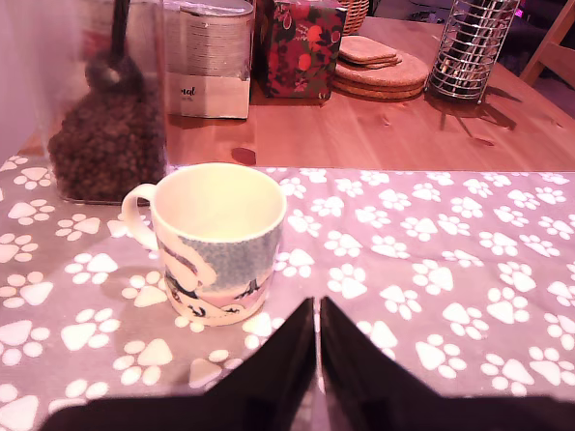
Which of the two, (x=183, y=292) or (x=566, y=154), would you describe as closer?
(x=183, y=292)

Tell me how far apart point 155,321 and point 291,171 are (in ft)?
0.633

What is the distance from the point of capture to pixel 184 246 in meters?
0.220

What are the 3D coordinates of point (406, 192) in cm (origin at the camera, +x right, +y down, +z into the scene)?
(11.0, -2.1, 40.2)

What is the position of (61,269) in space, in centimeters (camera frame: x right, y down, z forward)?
(-14.6, 3.5, 28.7)

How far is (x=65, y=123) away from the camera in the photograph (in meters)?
0.312

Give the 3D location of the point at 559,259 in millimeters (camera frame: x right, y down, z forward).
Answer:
(224, 36, 356)

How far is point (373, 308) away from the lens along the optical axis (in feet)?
0.962

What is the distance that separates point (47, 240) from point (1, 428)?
0.129m

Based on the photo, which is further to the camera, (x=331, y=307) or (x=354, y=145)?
(x=354, y=145)

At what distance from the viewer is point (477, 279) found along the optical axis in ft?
1.073

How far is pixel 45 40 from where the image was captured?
0.279 m

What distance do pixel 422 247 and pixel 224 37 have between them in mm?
307

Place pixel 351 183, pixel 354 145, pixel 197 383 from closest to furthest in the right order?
pixel 197 383
pixel 351 183
pixel 354 145

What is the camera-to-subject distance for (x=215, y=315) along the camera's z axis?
0.259m

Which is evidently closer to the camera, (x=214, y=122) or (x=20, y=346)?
(x=20, y=346)

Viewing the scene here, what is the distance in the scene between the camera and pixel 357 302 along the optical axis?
0.968 feet

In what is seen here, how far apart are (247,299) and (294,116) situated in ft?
0.963

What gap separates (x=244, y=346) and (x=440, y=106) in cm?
44.8

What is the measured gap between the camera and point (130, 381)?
0.775ft

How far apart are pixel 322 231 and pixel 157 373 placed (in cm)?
16.1

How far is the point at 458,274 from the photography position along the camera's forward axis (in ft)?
1.076

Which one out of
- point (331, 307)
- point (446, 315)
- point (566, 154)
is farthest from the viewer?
point (566, 154)
